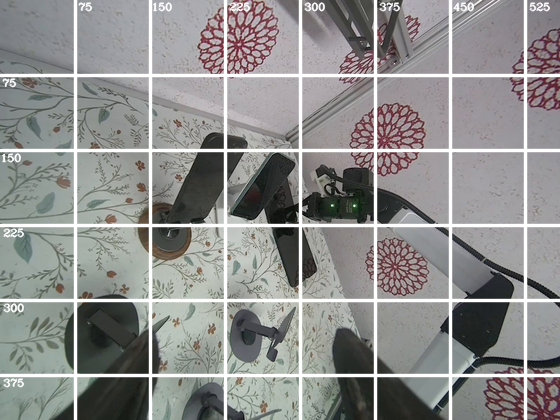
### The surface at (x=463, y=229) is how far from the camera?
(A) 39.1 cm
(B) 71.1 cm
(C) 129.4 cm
B

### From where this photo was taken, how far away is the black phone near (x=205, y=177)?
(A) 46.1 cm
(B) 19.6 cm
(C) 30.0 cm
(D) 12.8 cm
C

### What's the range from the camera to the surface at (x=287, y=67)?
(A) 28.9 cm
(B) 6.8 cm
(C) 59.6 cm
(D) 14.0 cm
C

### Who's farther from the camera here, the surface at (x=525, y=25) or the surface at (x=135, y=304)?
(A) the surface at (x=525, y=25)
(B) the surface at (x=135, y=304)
A

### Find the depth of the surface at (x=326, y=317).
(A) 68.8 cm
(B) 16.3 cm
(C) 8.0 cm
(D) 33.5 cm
A

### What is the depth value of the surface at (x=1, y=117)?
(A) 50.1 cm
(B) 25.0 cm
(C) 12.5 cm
B

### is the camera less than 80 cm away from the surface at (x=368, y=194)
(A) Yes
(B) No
A

